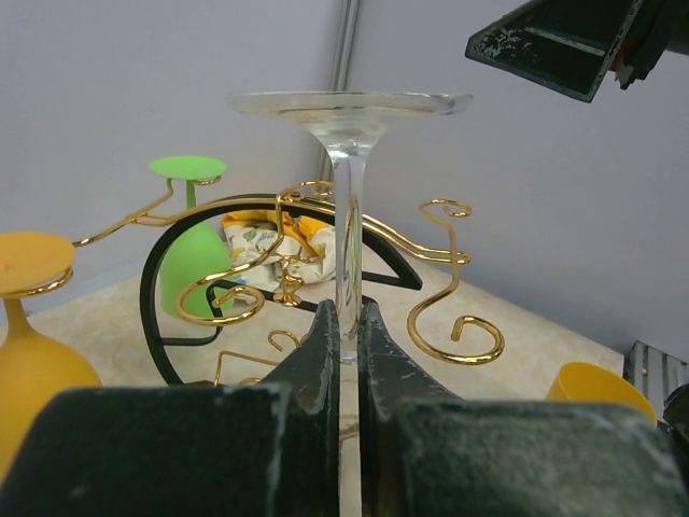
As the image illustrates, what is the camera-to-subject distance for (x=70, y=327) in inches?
21.51

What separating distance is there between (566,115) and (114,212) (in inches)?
29.45

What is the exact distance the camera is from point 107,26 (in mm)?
519

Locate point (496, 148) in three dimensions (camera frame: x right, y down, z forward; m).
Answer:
(0.276, -0.209, 0.787)

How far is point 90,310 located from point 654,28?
662 millimetres

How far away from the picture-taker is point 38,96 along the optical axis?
492 mm

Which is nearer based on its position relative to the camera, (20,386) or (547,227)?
(20,386)

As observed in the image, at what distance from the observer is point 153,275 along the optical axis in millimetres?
360

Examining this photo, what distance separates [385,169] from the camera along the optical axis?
93.1cm

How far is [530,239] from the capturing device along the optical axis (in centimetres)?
80.5

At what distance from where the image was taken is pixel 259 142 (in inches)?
32.34

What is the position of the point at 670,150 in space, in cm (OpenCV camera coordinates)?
(49.8, -16.9, 64.7)

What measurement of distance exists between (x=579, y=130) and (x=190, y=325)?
0.70 metres

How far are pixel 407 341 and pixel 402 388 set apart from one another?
0.59 meters

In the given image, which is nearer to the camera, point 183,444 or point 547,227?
point 183,444

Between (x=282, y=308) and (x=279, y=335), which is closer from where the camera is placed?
(x=279, y=335)

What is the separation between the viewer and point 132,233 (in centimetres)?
67.0

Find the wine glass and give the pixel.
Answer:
[347,217]
